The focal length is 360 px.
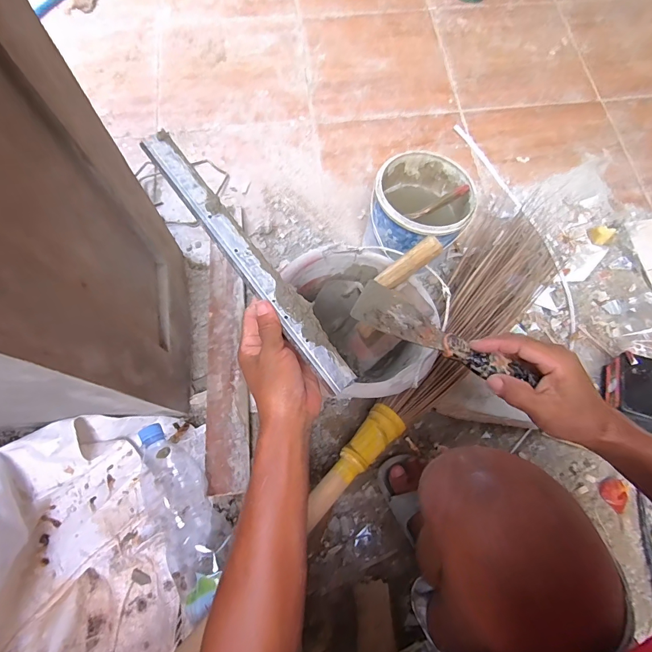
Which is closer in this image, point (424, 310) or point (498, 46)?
point (424, 310)

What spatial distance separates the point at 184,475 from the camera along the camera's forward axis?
0.537 metres

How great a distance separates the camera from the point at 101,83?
3.202 feet

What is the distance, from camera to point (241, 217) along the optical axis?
32.32 inches

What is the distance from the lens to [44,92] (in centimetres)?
36.6

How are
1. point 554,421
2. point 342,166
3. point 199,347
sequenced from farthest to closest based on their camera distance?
point 342,166 → point 199,347 → point 554,421

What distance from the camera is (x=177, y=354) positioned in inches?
24.78

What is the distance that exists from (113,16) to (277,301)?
1155mm

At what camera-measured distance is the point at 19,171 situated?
321mm

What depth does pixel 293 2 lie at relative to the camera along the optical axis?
1.049 meters

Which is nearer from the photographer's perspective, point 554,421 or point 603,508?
point 554,421

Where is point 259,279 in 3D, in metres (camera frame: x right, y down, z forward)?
(-0.066, -0.046, 0.365)

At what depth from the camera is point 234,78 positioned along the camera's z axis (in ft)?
3.165

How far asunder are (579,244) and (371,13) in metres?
0.842

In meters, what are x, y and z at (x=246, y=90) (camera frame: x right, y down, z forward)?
(-0.205, -0.603, 0.953)

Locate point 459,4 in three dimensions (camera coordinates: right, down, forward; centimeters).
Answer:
(37.2, -89.3, 103.9)

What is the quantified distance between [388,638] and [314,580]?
126 mm

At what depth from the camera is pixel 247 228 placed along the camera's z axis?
0.823 meters

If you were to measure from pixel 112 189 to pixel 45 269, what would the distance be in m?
0.221

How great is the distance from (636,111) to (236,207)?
3.401ft

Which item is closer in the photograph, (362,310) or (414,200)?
(362,310)

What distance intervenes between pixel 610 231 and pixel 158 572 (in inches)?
41.47

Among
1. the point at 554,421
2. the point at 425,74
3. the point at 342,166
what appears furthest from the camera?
the point at 425,74
